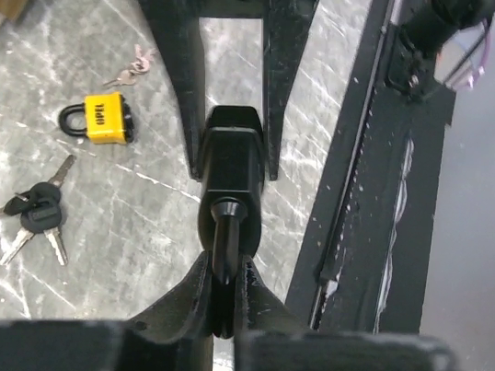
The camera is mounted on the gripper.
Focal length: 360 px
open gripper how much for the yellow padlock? 4.7 centimeters
